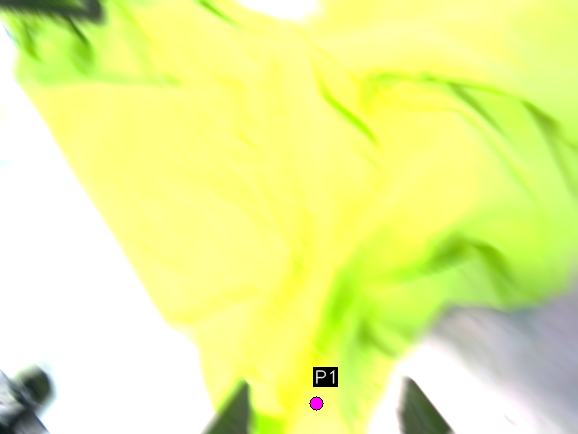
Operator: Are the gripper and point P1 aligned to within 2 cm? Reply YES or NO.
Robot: NO
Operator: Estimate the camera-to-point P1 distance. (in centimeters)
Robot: 14.3 cm
